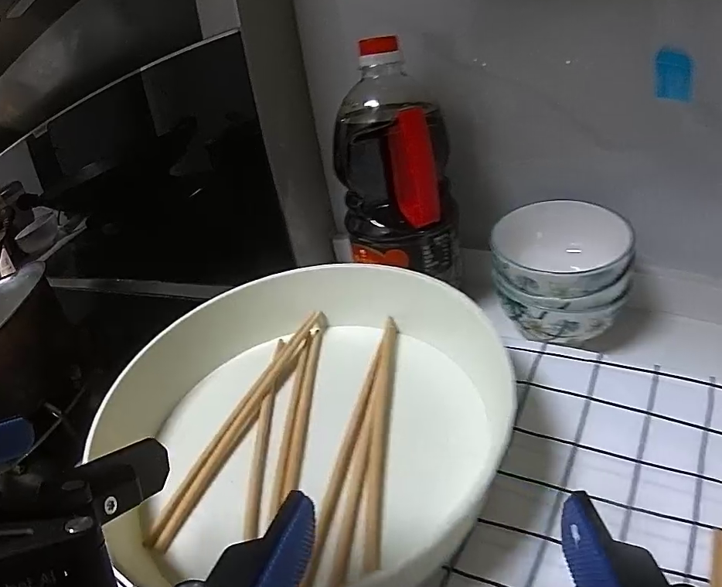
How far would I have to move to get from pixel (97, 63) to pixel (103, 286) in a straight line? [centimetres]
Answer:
37.9 centimetres
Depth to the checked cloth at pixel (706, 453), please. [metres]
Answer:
0.254 metres
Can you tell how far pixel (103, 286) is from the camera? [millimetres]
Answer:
718 millimetres
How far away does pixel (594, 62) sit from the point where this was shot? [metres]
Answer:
0.331 metres
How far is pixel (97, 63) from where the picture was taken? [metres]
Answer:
0.466 metres
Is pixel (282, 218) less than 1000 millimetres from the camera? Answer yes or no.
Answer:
yes
